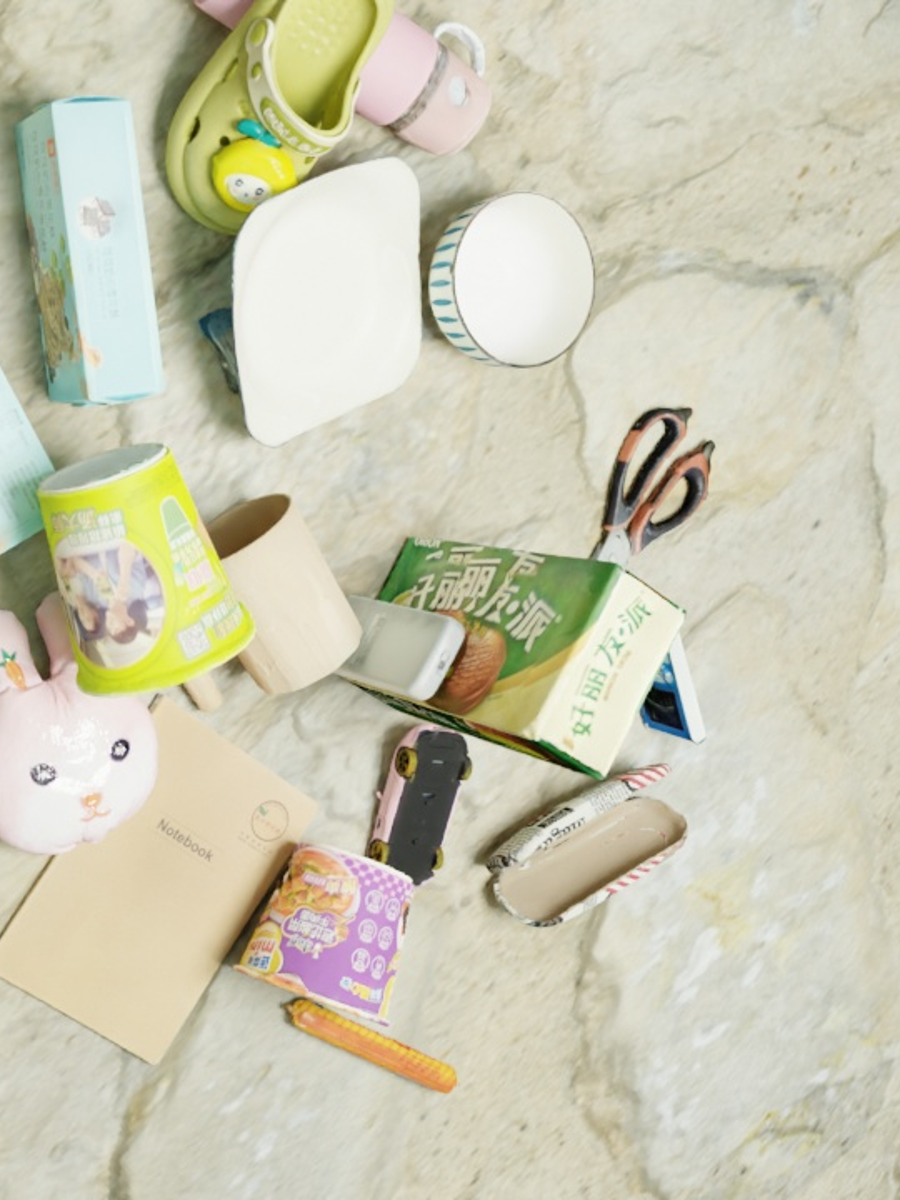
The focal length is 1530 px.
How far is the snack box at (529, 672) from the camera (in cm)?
96.7
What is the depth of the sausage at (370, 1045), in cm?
109.2
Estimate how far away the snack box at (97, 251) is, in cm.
91.0
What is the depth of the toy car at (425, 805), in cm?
107.7
